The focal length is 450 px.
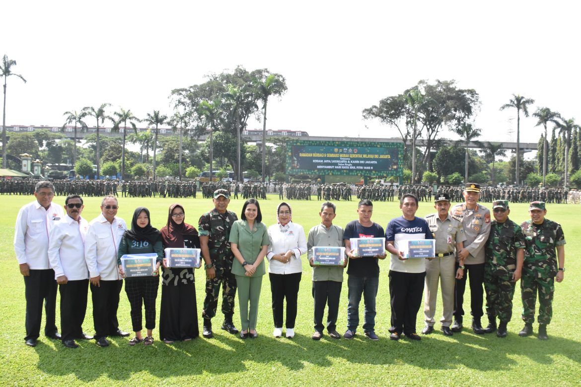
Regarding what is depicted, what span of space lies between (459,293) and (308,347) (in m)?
1.85

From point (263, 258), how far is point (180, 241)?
860 mm

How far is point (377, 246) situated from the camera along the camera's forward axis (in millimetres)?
4457

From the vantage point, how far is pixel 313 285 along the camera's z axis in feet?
15.7

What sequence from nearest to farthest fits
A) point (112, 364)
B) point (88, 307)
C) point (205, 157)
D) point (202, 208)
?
1. point (112, 364)
2. point (88, 307)
3. point (202, 208)
4. point (205, 157)

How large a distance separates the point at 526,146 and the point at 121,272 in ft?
265

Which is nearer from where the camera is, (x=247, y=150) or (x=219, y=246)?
(x=219, y=246)

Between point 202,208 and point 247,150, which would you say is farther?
point 247,150

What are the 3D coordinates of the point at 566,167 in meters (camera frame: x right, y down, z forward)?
(29.23, -2.76, 47.47)

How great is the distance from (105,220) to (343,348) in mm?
2641

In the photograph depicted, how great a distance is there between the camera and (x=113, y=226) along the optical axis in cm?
443

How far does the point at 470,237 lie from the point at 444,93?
163ft

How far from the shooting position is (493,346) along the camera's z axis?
4484mm

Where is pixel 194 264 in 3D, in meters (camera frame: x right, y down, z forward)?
(-0.91, 0.68, 4.28)

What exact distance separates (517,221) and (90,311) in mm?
15351

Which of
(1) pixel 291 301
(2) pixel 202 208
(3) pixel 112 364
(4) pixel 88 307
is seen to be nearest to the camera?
(3) pixel 112 364

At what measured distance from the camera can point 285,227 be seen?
468 cm

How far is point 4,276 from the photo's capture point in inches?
274

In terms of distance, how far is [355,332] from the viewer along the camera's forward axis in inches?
184

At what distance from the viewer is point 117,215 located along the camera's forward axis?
15.5 metres

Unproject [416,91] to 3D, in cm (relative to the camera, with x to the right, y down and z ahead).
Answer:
(1198, -976, 4266)

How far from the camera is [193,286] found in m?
4.55

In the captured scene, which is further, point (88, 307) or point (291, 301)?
point (88, 307)
